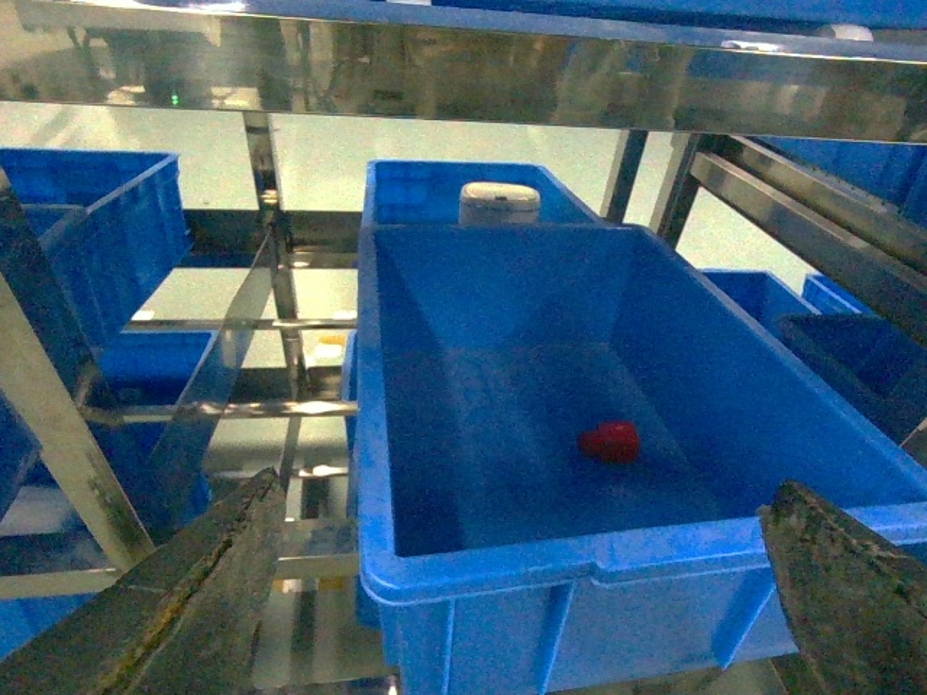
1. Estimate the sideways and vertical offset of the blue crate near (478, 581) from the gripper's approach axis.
0.007m left, then 0.164m down
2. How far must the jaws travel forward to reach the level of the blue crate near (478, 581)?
0.112m
